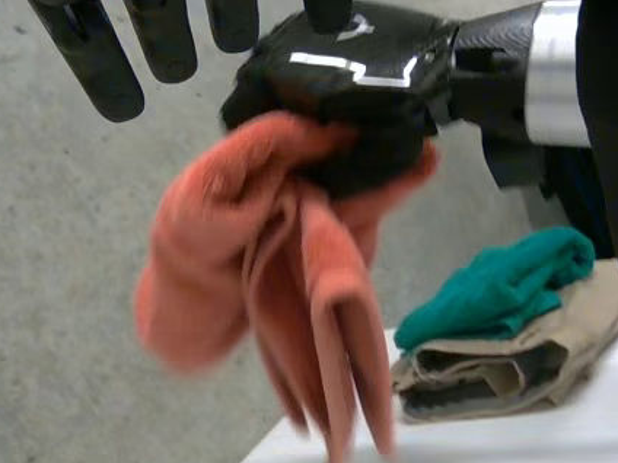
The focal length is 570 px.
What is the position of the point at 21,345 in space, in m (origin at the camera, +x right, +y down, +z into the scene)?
(-0.296, 0.118, 0.602)

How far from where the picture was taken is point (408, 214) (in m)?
1.18

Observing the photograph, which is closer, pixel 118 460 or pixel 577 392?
pixel 577 392

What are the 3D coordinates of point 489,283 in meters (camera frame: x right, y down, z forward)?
(0.178, 0.051, 0.554)

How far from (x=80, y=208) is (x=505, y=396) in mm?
517

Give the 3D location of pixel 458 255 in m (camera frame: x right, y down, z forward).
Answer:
(0.339, 0.055, 1.281)

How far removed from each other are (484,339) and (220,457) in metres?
0.38

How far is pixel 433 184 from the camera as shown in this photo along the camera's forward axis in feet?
4.23

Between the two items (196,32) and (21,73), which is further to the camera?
(196,32)

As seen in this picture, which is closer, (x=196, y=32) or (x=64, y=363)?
(x=64, y=363)

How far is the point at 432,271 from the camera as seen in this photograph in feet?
3.90

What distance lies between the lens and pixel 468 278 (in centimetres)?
59.9

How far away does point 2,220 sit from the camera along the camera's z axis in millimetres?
625

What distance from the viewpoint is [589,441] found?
438mm

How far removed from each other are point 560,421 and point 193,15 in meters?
0.77

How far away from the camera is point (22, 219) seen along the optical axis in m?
0.64

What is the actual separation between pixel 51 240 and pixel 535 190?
1445 millimetres

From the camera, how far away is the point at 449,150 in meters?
1.38

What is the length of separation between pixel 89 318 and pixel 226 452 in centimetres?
24.6

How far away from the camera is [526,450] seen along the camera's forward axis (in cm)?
46.6

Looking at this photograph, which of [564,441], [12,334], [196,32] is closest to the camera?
[564,441]

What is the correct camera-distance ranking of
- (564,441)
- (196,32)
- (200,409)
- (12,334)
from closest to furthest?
(564,441)
(12,334)
(200,409)
(196,32)

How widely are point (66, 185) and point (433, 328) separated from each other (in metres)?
0.45
